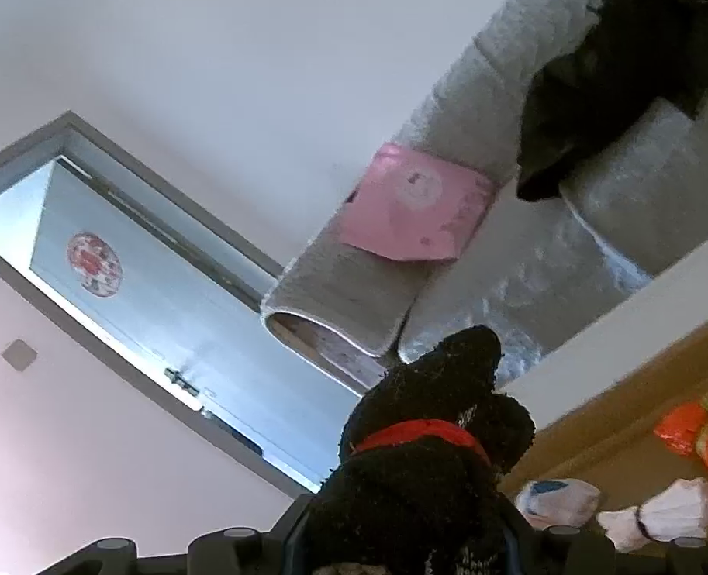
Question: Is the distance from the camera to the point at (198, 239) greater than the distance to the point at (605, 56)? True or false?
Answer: true

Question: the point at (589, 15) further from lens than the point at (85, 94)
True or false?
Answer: false

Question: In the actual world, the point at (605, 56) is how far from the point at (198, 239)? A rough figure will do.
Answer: ~1.7 metres

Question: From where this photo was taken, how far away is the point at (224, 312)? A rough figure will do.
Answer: Approximately 2.3 metres.

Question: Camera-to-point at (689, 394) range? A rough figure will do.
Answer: Depth: 0.3 metres.

